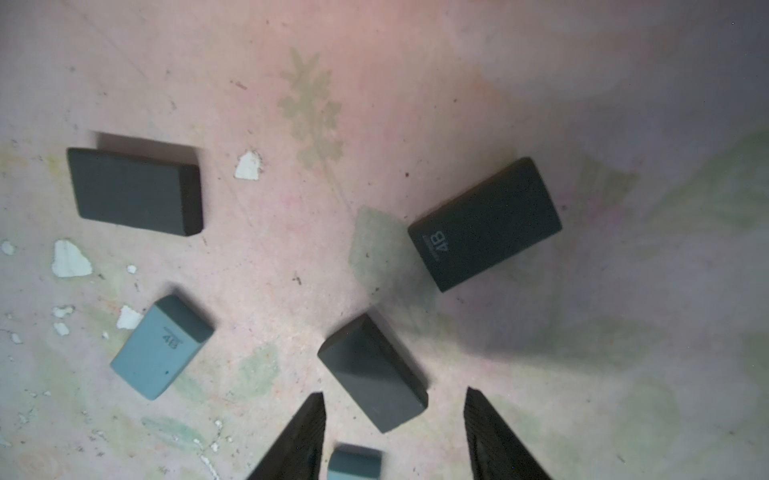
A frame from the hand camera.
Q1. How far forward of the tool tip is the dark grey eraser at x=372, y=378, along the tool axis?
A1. Approx. 13 millimetres

